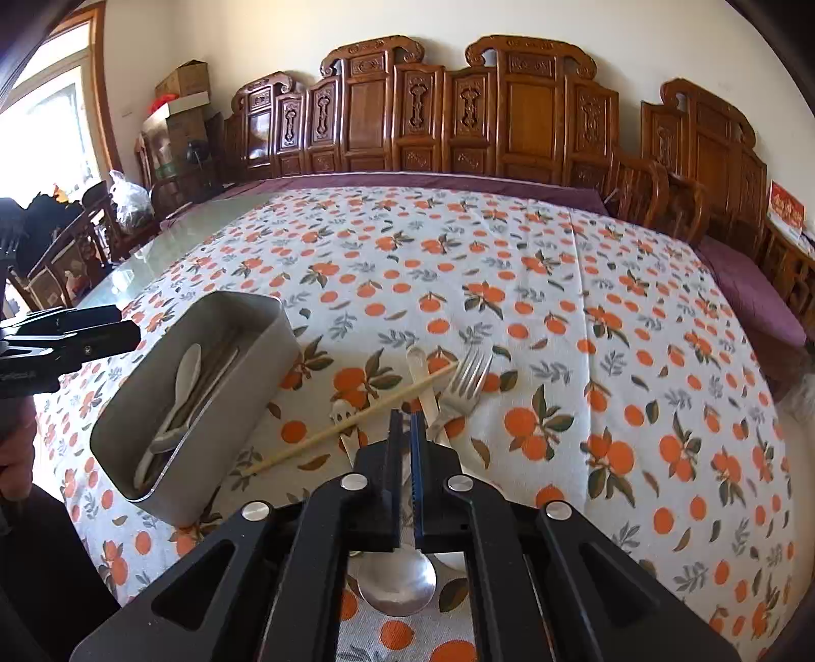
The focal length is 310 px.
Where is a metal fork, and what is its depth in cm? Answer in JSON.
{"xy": [459, 398], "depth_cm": 23.5}
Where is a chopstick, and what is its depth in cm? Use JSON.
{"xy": [417, 387], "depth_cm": 24.6}
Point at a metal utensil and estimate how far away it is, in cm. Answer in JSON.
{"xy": [188, 370], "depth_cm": 25.2}
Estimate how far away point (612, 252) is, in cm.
39.6
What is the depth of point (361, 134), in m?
1.19
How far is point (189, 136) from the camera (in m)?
1.28
